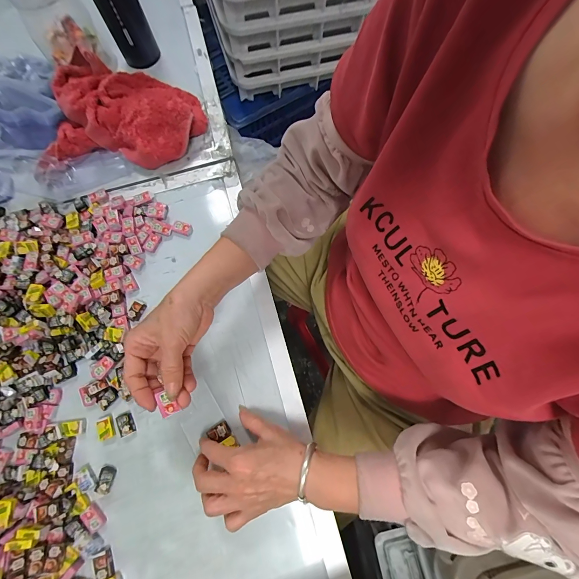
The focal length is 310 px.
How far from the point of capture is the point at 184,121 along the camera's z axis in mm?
460

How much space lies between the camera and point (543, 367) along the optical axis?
17.5cm

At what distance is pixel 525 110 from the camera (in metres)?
0.152

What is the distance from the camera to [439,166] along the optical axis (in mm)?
202

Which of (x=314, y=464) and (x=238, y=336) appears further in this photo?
(x=238, y=336)

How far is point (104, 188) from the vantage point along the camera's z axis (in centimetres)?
47.4

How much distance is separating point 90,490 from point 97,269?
0.276 meters

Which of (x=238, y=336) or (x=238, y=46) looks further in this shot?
(x=238, y=46)

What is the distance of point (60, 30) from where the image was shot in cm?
52.0

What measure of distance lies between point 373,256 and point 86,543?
44.0 cm

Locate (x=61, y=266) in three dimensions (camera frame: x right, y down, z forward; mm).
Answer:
(-312, -32, 423)

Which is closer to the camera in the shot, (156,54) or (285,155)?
(285,155)

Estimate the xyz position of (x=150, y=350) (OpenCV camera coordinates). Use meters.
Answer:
(-0.144, 0.063, 0.320)

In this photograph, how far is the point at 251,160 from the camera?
590 millimetres

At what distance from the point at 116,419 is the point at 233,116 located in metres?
0.737

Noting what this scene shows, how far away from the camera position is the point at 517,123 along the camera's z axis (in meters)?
0.157

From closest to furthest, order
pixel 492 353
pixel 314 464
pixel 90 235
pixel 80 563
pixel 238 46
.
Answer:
pixel 492 353 < pixel 314 464 < pixel 80 563 < pixel 90 235 < pixel 238 46

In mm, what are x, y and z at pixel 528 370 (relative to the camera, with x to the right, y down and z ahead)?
(141, 48, 183)

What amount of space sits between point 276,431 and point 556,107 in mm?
342

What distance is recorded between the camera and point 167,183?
1.587 ft

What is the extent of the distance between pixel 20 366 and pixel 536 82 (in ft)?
1.816

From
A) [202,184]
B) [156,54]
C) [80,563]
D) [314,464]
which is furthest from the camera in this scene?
[156,54]

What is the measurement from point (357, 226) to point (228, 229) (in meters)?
0.150
